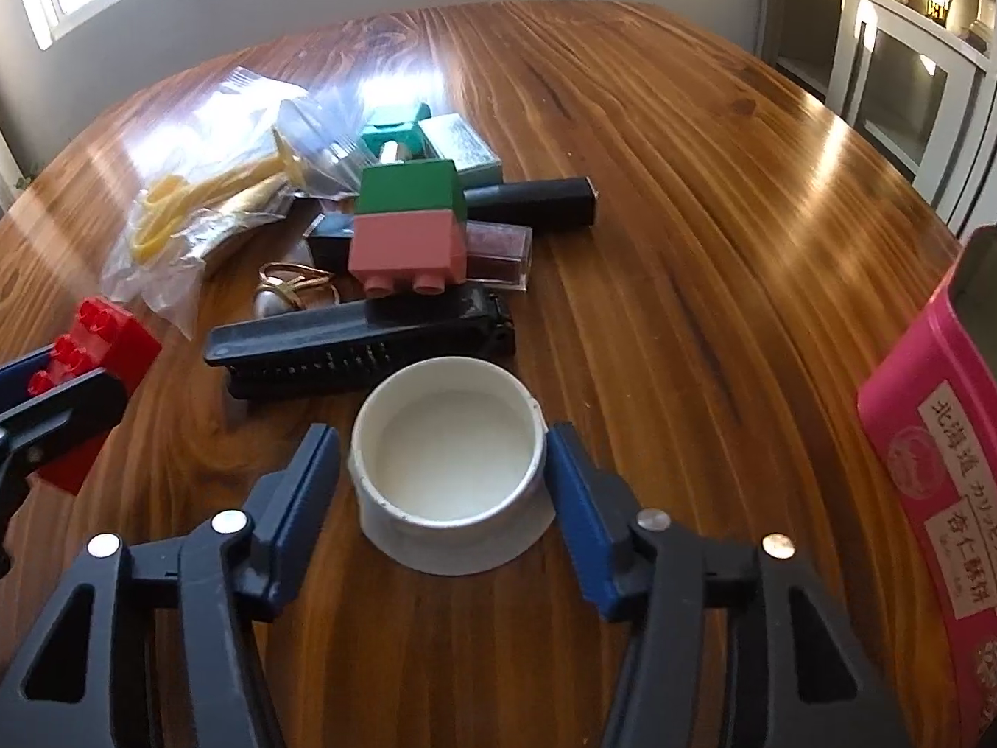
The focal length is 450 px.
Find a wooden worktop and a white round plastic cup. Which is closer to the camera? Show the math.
Wooden worktop: at (707, 271), depth: about 16.8 cm
White round plastic cup: at (449, 470), depth: about 11.5 cm
Comparison: 11.5 < 16.8
Answer: white round plastic cup
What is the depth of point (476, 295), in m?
0.140
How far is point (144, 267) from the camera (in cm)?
16.8
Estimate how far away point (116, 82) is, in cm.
101.8
